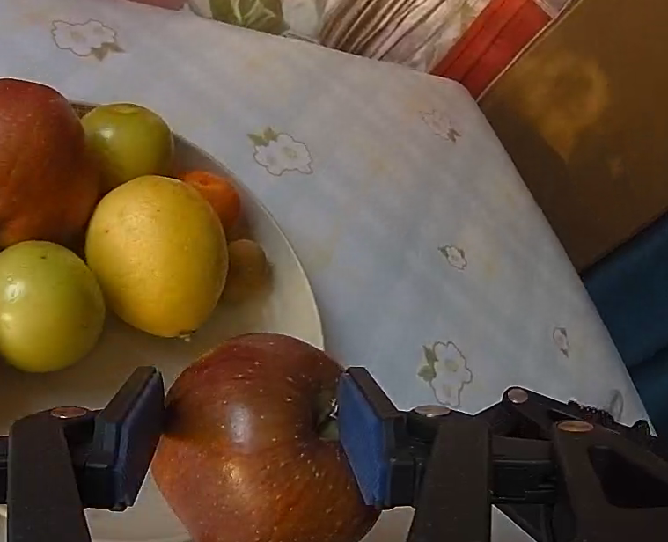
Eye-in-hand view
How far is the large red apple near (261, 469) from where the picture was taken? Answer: 5.5 in
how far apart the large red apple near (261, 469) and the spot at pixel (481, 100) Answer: 28.0 in
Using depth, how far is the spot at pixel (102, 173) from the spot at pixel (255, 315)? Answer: 3.8 in
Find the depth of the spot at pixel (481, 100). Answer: 30.5 in
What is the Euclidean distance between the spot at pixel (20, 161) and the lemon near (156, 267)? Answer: 2.4 in
